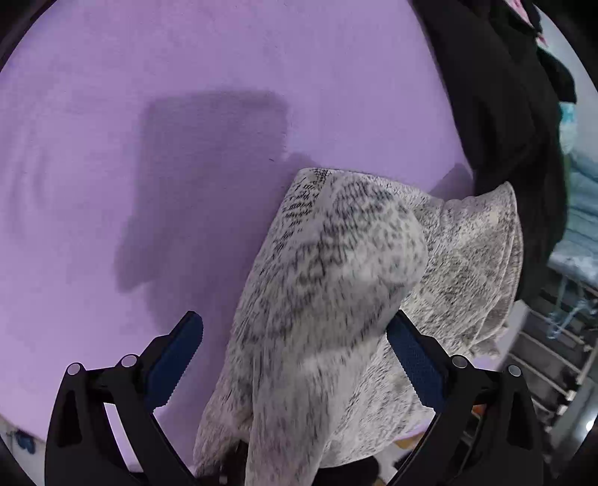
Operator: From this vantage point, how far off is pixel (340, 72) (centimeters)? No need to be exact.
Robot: The camera is 13 cm from pixel (340, 72).
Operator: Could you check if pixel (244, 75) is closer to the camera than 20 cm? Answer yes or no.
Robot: yes
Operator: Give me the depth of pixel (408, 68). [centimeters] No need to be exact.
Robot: Approximately 14 cm.
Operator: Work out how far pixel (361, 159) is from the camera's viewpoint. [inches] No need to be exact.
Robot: I'd say 6 in.
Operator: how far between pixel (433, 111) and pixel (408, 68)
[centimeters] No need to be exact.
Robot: Just about 5 cm.
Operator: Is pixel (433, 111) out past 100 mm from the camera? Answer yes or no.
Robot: yes
